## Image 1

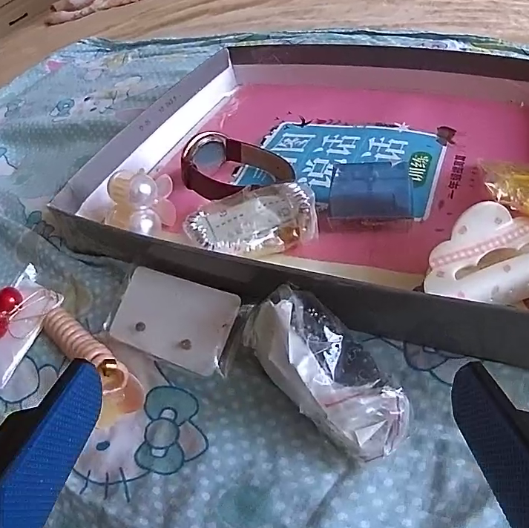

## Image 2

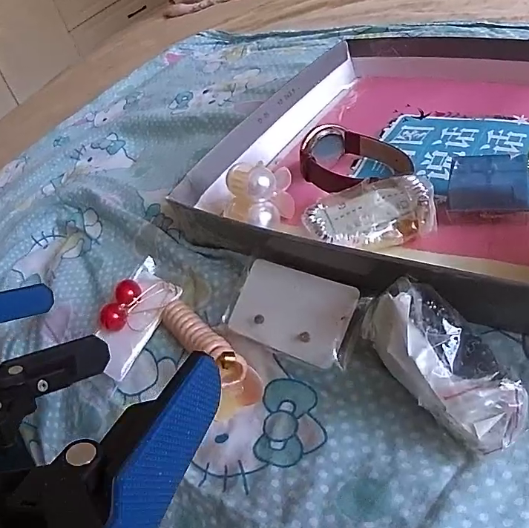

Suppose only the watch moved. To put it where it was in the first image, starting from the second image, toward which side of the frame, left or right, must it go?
left
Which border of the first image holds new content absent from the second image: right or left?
right
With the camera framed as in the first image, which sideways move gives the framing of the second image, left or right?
left
